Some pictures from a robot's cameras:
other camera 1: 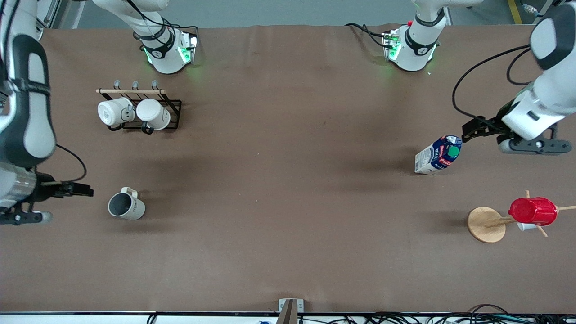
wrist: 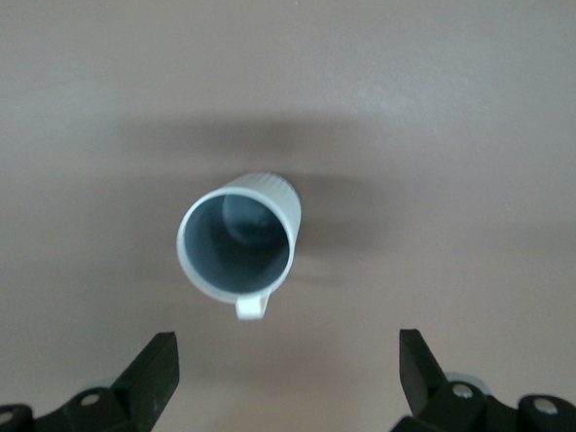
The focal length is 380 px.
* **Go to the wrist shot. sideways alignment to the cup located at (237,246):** 0.060 m left
